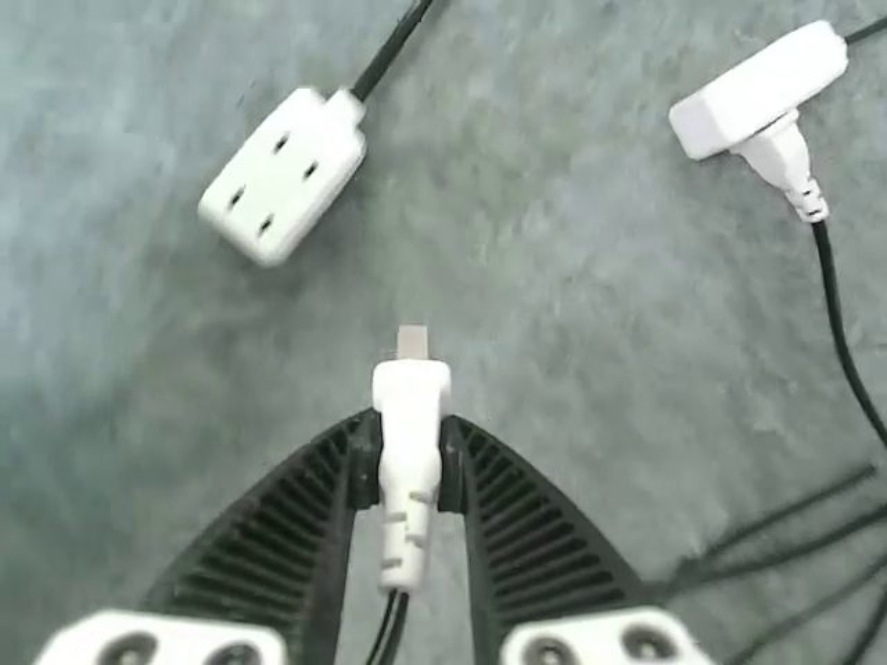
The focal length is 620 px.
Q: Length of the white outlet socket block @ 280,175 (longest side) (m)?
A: 0.059 metres
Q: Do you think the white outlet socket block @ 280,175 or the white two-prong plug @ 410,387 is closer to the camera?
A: the white two-prong plug
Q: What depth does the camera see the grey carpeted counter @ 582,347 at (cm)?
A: 22.6 centimetres
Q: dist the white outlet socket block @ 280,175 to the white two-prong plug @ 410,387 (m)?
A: 0.100 metres
